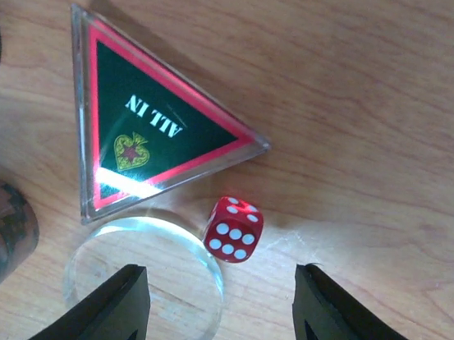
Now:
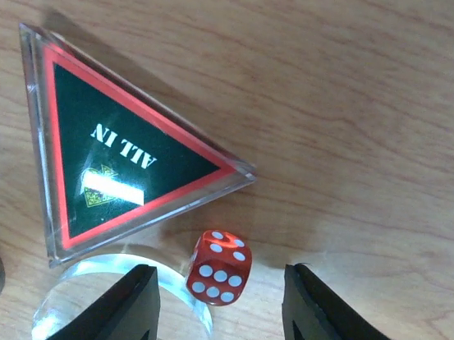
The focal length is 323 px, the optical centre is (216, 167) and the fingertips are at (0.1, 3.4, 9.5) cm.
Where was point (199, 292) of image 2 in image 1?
[215, 249]
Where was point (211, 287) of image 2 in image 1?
[226, 245]
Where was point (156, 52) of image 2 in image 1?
[186, 33]
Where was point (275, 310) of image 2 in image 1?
[282, 276]
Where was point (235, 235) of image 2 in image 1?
[248, 202]
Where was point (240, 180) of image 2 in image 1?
[256, 150]
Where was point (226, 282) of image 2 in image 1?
[240, 241]
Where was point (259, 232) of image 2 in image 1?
[271, 201]
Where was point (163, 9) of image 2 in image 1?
out of view
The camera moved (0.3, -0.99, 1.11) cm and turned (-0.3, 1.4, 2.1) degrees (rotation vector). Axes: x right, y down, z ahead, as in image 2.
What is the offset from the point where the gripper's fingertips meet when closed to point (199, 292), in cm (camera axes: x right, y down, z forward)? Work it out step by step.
In image 1: (215, 249)
Lens distortion: small
With the camera's turn undone = (215, 249) rotated by (0.3, -1.4, -2.1) degrees = (210, 247)
Disparity in y = 247 − 292 = -45 px
Pixels from centre = 247 − 167 = 80 px
Depth = (focal length × move down − pixels from centre × move ahead) / disparity = (323 × (-0.99) − 80 × 1.11) / (-45) = (-319.77 − 88.8) / (-45) = -408.57 / (-45) = 9.1 cm
Right of the camera = (x − centre x) × depth / focal length = (199 − 216) × 9.1 / 323 = -0.5 cm
Down from the camera = (y − centre y) × depth / focal length = (292 − 167) × 9.1 / 323 = 3.5 cm
From the fingertips = (right, down, depth) − fingertips = (-0.5, 3.5, 9.1) − (0.1, 3.4, 9.5) = (-0.6, 0.1, -0.4) cm
Between the fingers? yes
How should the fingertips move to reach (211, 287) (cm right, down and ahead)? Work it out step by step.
In image 1: (226, 245)
Lens distortion: small
With the camera's turn undone = (226, 245) rotated by (0.3, -1.4, -2.1) degrees = (221, 243)
Disparity in y = 243 − 287 = -44 px
Pixels from centre = 243 − 167 = 76 px
Depth = (focal length × move down − pixels from centre × move ahead) / disparity = (323 × (-0.99) − 76 × 1.11) / (-44) = (-319.77 − 84.36) / (-44) = -404.13 / (-44) = 9.2 cm
Right of the camera = (x − centre x) × depth / focal length = (211 − 216) × 9.2 / 323 = -0.1 cm
Down from the camera = (y − centre y) × depth / focal length = (287 − 167) × 9.2 / 323 = 3.4 cm
From the fingertips = (right, down, depth) − fingertips = (-0.1, 3.4, 9.2) − (0.1, 3.4, 9.5) = (-0.2, 0.0, -0.3) cm
Between the fingers? yes
